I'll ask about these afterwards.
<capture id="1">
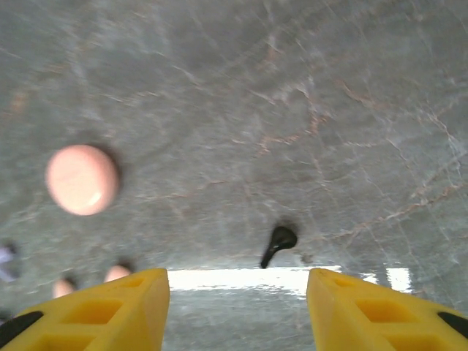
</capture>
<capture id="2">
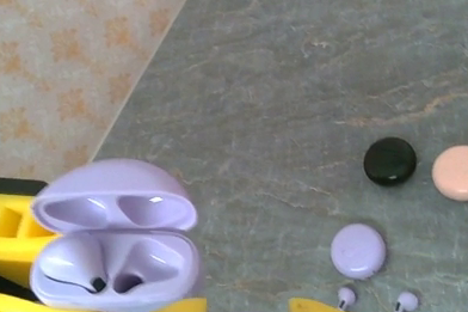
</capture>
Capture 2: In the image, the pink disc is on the right.
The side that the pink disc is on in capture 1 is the left.
